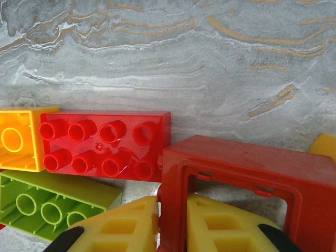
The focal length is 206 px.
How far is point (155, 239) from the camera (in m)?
0.080
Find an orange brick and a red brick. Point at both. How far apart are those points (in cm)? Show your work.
Orange brick: at (18, 140), depth ≈ 10.5 cm
Red brick: at (105, 144), depth ≈ 9.8 cm
Offset in the image plane ≈ 4.8 cm
Depth offset = 10.5 − 9.8 = 0.7 cm
Straight-line distance = √(offset in the image plane² + depth offset²) = √(4.8² + 0.7²) = 4.9 cm
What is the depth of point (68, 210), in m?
0.109
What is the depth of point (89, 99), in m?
0.116
